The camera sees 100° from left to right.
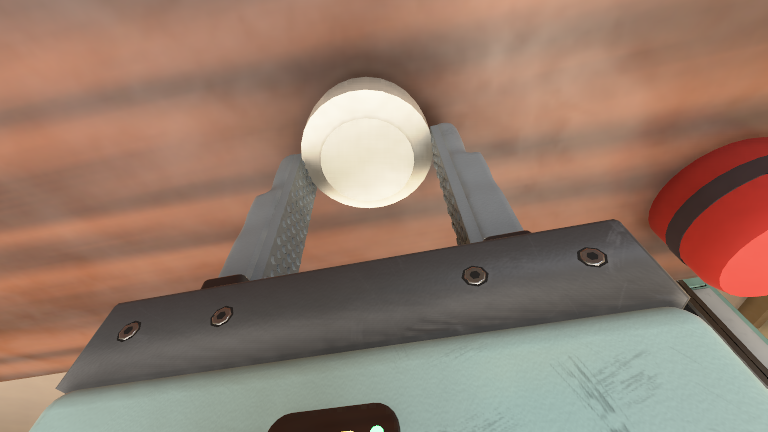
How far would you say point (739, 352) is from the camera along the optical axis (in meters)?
0.590

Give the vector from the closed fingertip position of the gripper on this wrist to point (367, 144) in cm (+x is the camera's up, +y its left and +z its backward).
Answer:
(0.3, 0.0, 1.7)

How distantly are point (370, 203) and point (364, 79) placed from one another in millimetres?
55

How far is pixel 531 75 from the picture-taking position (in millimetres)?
144

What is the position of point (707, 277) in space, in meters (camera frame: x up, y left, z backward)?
(-0.032, -0.169, -0.170)

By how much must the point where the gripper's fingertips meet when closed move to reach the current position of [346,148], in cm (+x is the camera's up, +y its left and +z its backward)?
(0.1, 0.9, 1.6)

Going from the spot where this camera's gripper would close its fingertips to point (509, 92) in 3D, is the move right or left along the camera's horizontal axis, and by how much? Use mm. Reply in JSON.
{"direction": "right", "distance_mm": 64}

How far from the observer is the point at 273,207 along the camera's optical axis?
0.115 metres

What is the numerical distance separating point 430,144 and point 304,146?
5.4 cm

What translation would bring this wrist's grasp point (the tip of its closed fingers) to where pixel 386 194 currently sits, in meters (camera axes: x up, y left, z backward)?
(-0.017, -0.008, 0.000)

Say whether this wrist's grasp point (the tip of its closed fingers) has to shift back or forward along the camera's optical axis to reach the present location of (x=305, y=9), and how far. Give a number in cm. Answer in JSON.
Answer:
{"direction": "back", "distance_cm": 2.5}

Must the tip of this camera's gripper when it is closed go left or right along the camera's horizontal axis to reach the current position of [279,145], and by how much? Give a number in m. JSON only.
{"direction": "left", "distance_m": 0.045}

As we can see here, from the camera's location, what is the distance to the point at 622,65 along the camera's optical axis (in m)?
0.142

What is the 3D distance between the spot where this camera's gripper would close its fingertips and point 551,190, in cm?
10.8

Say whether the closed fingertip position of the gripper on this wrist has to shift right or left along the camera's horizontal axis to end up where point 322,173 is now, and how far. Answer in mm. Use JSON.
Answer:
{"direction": "left", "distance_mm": 21}

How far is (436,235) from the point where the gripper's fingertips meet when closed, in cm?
7.6

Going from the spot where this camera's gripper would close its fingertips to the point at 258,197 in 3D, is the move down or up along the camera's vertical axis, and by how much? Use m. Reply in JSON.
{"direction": "down", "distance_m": 0.020}

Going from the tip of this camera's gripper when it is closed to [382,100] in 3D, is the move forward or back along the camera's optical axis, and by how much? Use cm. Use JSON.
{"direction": "back", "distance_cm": 2.3}

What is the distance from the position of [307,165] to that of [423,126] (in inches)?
2.11

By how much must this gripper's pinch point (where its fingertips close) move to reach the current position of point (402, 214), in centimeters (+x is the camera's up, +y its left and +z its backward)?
(-2.6, -1.7, -4.1)
